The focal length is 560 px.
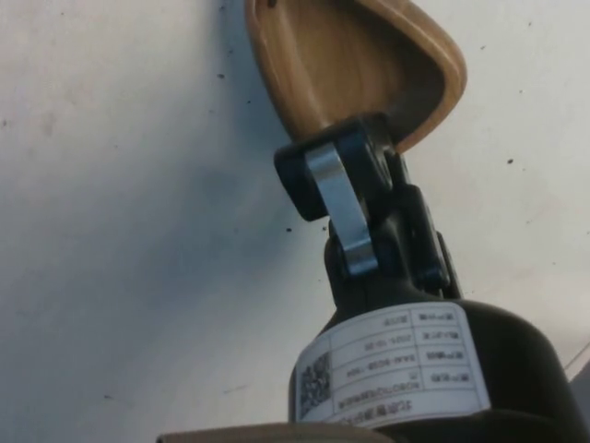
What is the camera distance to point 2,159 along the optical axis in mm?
202

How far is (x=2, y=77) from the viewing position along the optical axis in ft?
0.619
